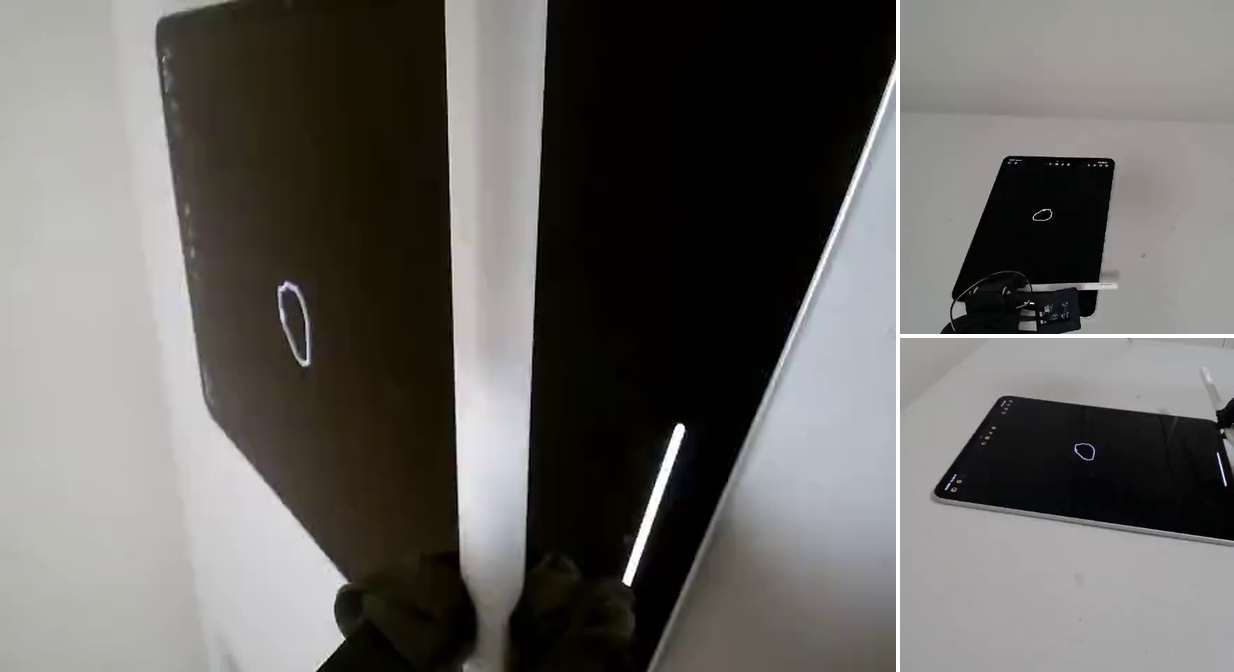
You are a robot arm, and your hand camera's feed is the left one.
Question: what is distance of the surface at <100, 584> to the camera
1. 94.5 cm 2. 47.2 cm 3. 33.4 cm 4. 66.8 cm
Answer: 2

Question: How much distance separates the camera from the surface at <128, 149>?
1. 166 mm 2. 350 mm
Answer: 2

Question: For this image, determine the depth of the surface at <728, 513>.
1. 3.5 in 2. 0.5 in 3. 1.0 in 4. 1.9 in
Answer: 1

